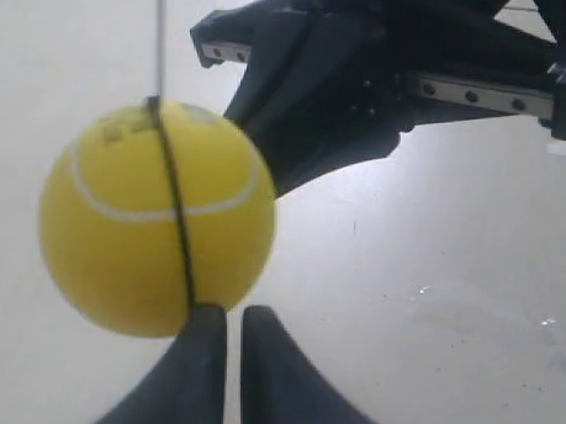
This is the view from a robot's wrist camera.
Guess how far the spot at x=62, y=99 is from the lens. (Unit: cm) Answer in JSON. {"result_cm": 49.0}
Is the spot at x=206, y=321 further away from the camera than the spot at x=412, y=417? Answer in JSON. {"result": false}
The spot at x=480, y=330 closer than 43cm to the lens? Answer in JSON. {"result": true}
Estimate the camera's range to the spot at x=456, y=326. (Unit: cm) Answer in JSON. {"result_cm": 31.1}
Range to the spot at x=36, y=343? (Unit: cm) Answer in JSON. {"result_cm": 29.6}
How far off is the spot at x=133, y=411 from whoever took this picture? (Unit: cm) Answer in JSON. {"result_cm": 7.6}
